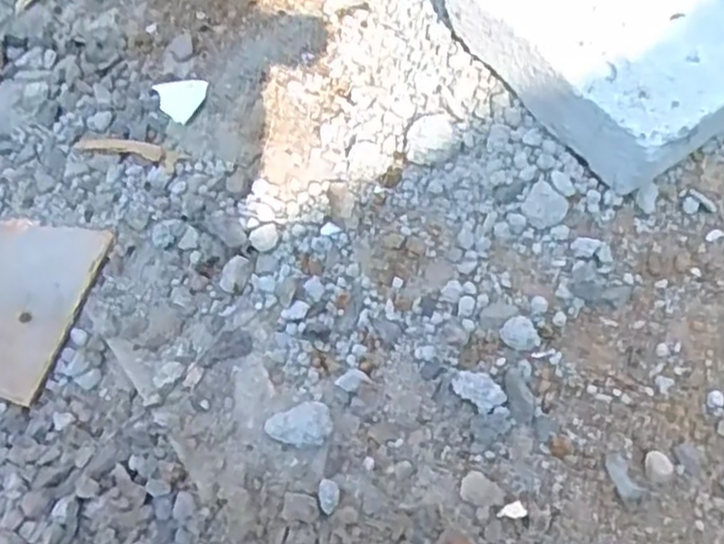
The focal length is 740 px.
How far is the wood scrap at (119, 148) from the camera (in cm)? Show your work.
Opposite edges: (78, 141), (164, 156)
True size ≈ 8.0 cm
Size in pixels = √((164 - 78)² + (156 - 141)²) = 87 px
Depth = focal length · true size / size in pixels = 740 · 8.0 / 87 = 68.0 cm
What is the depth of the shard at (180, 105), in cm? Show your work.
Opposite edges: (151, 88), (208, 87)
True size ≈ 5.3 cm
Size in pixels = √((208 - 151)² + (88 - 87)²) = 57 px
Depth = focal length · true size / size in pixels = 740 · 5.3 / 57 = 68.8 cm
